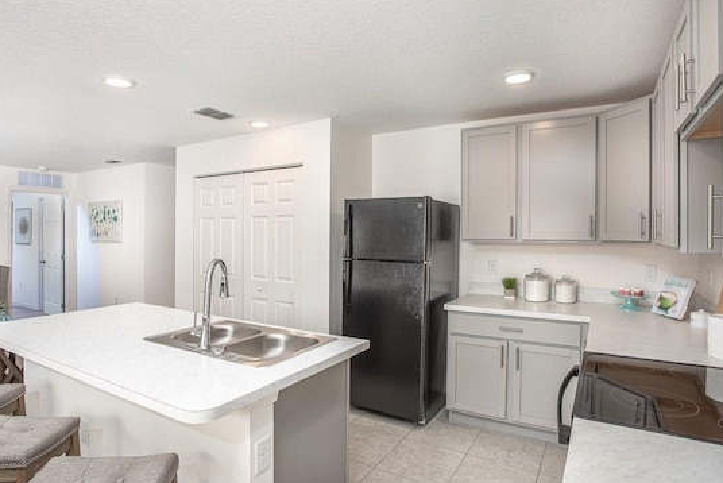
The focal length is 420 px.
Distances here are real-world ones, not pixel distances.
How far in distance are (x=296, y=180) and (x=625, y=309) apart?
2644mm

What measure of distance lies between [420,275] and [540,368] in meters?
0.97

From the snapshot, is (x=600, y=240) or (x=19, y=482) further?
(x=600, y=240)

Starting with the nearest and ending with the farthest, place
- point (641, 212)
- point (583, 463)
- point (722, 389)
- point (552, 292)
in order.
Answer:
point (583, 463)
point (722, 389)
point (641, 212)
point (552, 292)

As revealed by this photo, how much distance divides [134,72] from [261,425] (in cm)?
209

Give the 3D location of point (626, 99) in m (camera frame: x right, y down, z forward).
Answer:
(1.80, -0.97, 2.86)

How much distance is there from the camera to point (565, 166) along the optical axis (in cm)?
288

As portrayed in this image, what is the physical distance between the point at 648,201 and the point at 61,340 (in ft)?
10.7

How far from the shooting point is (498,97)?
2855mm

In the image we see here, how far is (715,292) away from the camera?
2.39 meters

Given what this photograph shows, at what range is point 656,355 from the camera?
1.78 metres

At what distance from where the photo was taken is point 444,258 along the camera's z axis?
129 inches

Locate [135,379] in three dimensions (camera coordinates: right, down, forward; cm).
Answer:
(-78, 48, 147)

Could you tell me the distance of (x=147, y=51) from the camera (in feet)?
7.03

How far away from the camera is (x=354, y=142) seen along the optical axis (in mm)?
3706

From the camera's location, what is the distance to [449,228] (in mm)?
3409

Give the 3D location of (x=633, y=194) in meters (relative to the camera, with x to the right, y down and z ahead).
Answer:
(1.71, -0.29, 2.65)

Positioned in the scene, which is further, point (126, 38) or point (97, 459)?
point (126, 38)

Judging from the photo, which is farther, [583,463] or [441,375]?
[441,375]

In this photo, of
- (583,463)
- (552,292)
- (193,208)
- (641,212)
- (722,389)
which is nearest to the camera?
(583,463)

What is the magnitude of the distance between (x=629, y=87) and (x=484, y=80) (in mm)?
928

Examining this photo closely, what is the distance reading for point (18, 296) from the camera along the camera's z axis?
7.70m

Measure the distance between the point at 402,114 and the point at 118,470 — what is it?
2789 millimetres
